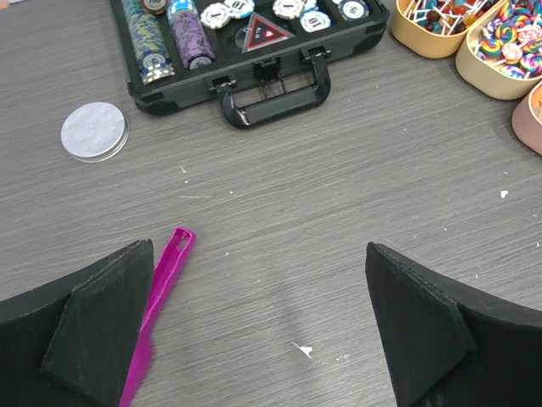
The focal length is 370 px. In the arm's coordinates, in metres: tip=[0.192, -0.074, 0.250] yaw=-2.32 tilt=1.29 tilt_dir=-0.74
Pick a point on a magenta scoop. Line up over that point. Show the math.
Magenta scoop: at (181, 243)
Going straight down, the gripper lands at: (273, 321)
Offset right in the picture ≈ -0.096 m
Offset up in the picture ≈ 0.078 m
Picture right, in the arm's axes = (cos(yaw), sin(yaw)) = (cos(-2.32), sin(-2.32)) = (-0.681, -0.732)
Picture up, in the arm's axes = (-sin(yaw), cos(yaw)) = (0.732, -0.681)
Move = offset right × picture right + offset up × picture up = -0.096 × (-0.681, -0.732) + 0.078 × (0.732, -0.681) = (0.122, 0.017) m
Goal = tip + move = (0.192, -0.074) + (0.122, 0.017) = (0.314, -0.057) m
Distance to move = √(0.122² + 0.017²) = 0.123 m
Lined up to begin with (within 0.02 m)? 0.123 ≥ 0.02, so no
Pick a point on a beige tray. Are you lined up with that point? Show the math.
Beige tray: at (506, 88)
Going straight down, the gripper lands at: (273, 321)
Offset right in the picture ≈ 0.280 m
Offset up in the picture ≈ 0.257 m
Picture right, in the arm's axes = (cos(yaw), sin(yaw)) = (cos(-2.32), sin(-2.32)) = (-0.681, -0.732)
Picture up, in the arm's axes = (-sin(yaw), cos(yaw)) = (0.732, -0.681)
Move = offset right × picture right + offset up × picture up = 0.280 × (-0.681, -0.732) + 0.257 × (0.732, -0.681) = (-0.003, -0.380) m
Goal = tip + move = (0.192, -0.074) + (-0.003, -0.380) = (0.189, -0.454) m
Distance to move = √((-0.003)² + (-0.380)²) = 0.380 m
Lined up (within 0.02 m)? 0.380 ≥ 0.02, so no
